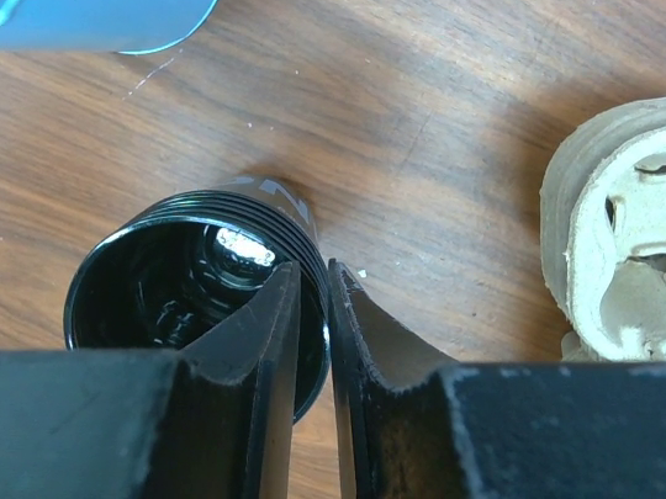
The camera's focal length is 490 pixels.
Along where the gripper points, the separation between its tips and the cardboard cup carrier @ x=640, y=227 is 5.4 centimeters.
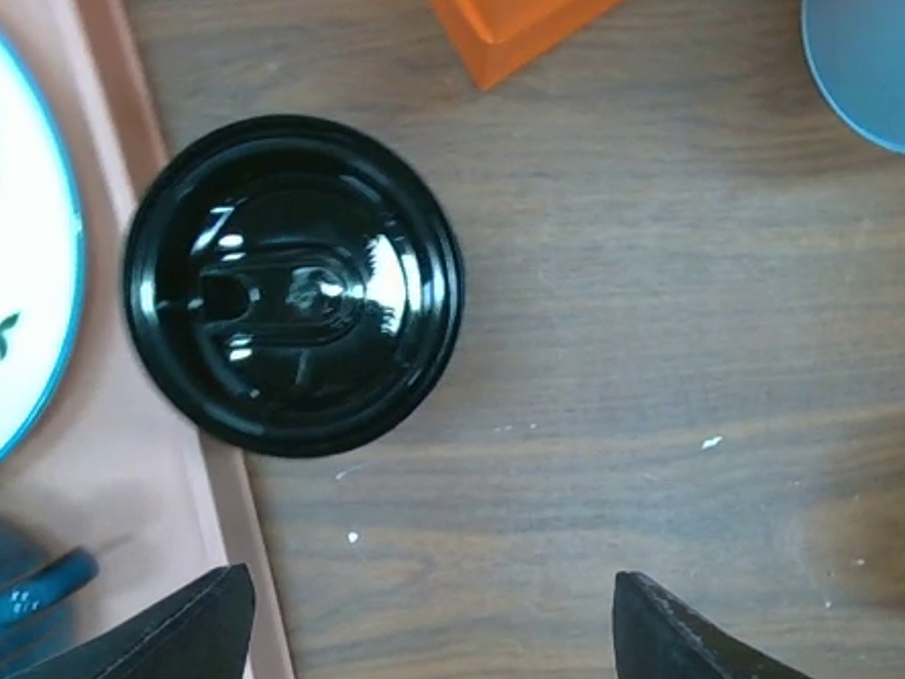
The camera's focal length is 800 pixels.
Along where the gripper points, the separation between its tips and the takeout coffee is 10.8 centimeters.
